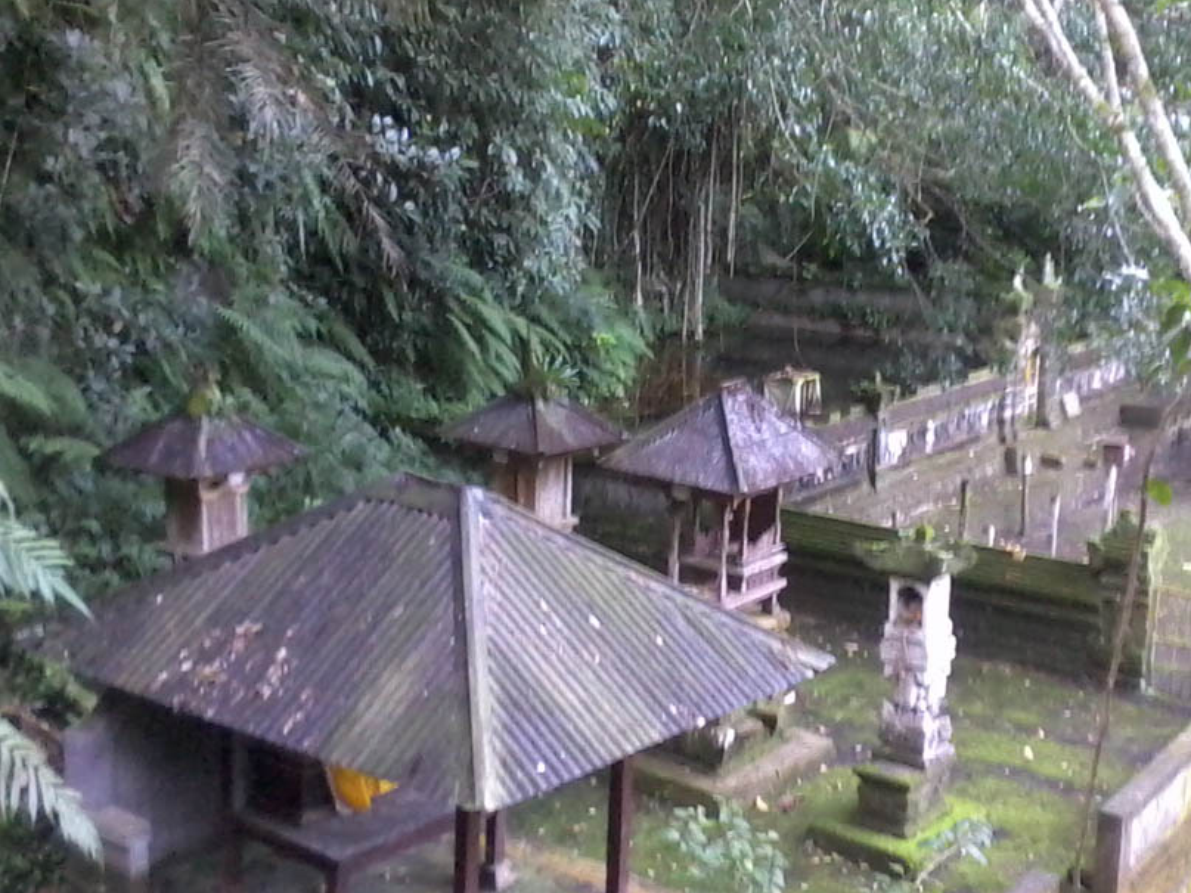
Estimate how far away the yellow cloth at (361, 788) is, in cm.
476.6
